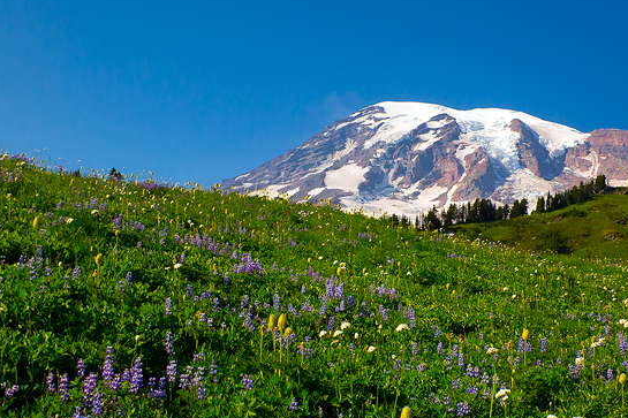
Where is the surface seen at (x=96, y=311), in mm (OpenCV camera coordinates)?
(-2463, 1192, 5781)

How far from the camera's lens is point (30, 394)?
14.5 ft

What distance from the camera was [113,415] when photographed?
4.00 metres

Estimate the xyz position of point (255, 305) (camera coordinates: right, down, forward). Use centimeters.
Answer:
(-82, 142, 706)

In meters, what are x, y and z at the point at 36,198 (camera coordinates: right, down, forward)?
(-5.49, -0.18, 10.28)

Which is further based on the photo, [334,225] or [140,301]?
[334,225]

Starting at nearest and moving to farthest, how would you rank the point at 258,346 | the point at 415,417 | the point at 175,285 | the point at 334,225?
1. the point at 415,417
2. the point at 258,346
3. the point at 175,285
4. the point at 334,225

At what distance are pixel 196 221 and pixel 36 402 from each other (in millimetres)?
7756

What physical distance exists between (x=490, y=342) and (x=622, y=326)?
3386 millimetres

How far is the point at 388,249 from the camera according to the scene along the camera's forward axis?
12789 millimetres

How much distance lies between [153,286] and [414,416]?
4518 millimetres

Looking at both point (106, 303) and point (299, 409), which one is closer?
point (299, 409)

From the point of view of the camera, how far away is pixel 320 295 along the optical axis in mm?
7972

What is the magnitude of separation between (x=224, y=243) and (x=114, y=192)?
158 inches

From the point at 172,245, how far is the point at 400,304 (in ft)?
14.4

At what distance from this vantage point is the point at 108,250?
8275mm

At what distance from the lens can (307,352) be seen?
5435mm

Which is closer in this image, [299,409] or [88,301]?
[299,409]

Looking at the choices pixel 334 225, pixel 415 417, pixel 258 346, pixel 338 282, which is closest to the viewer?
pixel 415 417

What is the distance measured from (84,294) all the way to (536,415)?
5.47 meters

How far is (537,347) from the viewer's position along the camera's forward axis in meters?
6.78

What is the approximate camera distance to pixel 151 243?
9.18 metres

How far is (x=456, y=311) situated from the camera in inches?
324
